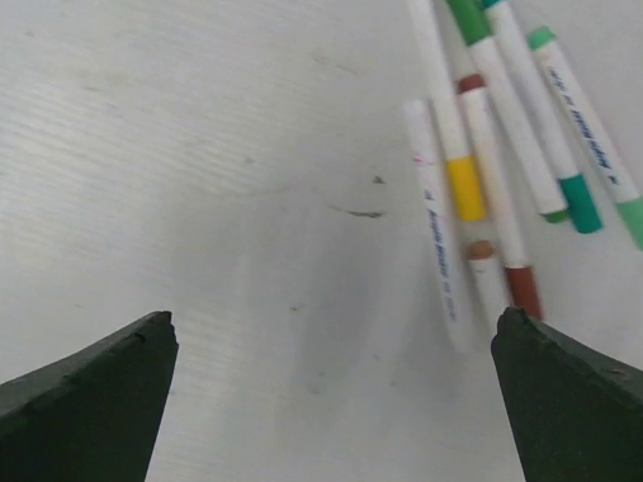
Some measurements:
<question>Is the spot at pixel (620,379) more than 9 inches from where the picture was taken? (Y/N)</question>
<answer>N.</answer>
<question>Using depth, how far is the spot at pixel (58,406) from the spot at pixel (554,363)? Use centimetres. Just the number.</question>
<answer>9.0</answer>
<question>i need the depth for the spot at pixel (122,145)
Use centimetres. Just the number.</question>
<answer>24.7</answer>
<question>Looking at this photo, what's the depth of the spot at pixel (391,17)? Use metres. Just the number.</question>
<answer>0.249</answer>
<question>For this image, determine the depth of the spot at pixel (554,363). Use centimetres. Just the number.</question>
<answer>10.6</answer>
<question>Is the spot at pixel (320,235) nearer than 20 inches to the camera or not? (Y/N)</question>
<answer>Y.</answer>
